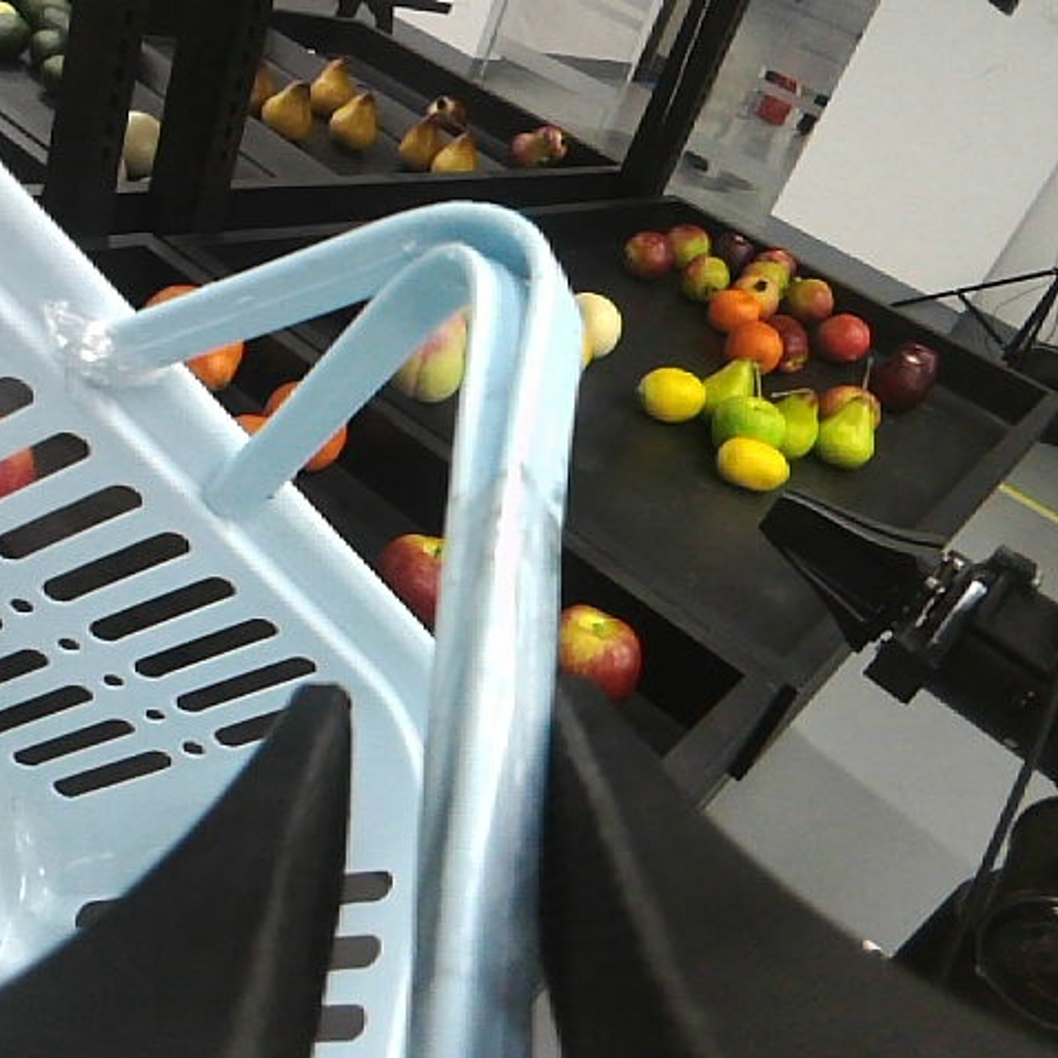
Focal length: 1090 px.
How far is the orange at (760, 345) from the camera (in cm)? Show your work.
Real size ≈ 7.7 cm
Endpoints: (728, 332), (781, 354)
Size in pixels = √((781 - 728)² + (354 - 332)²) = 57 px
Depth = focal length · real size / size in pixels = 1090 · 7.7 / 57 = 147.2 cm
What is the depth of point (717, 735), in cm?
72.7
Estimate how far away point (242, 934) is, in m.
0.072
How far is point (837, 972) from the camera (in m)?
0.067
